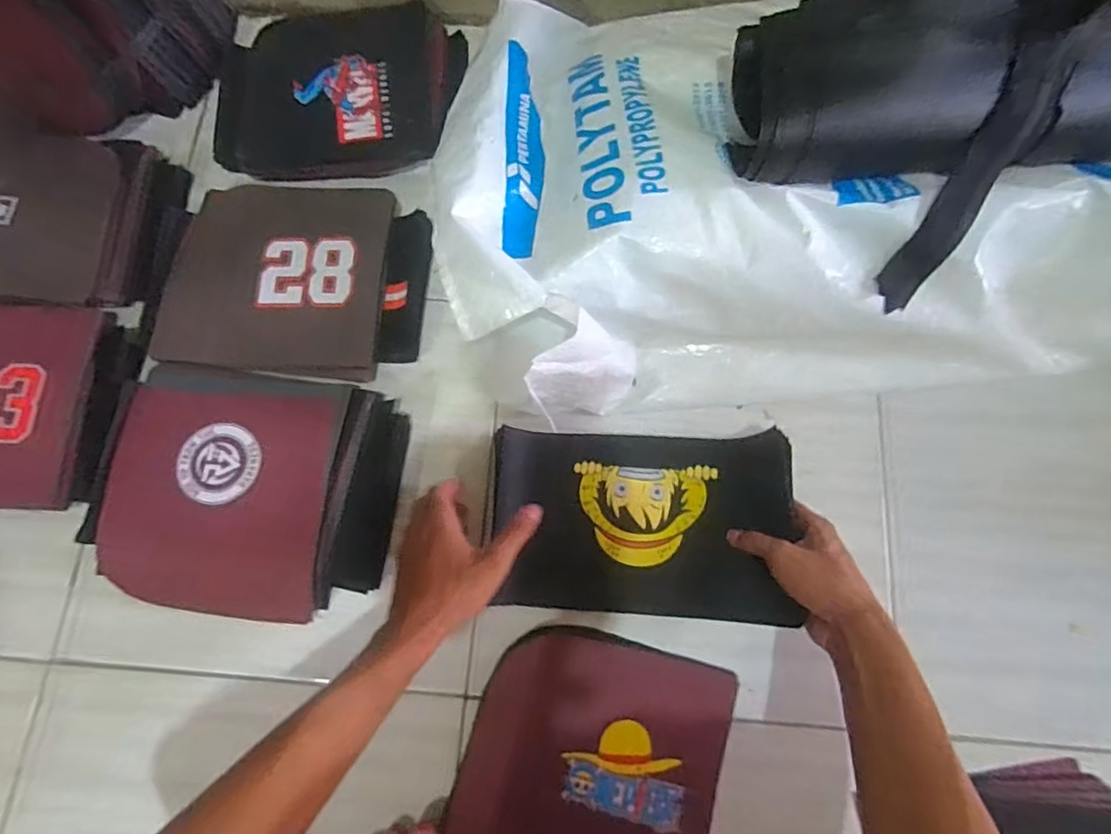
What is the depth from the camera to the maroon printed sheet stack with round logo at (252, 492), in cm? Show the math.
Opposite edges: (102, 492), (400, 492)
Real span parallel to the image plane ~ 28.8 cm
Span in the image = 400 - 102 = 298 px
Focal length ~ 580 px
Distance = focal length * real span / span in the image = 580 * 28.8 / 298 = 56.1 cm
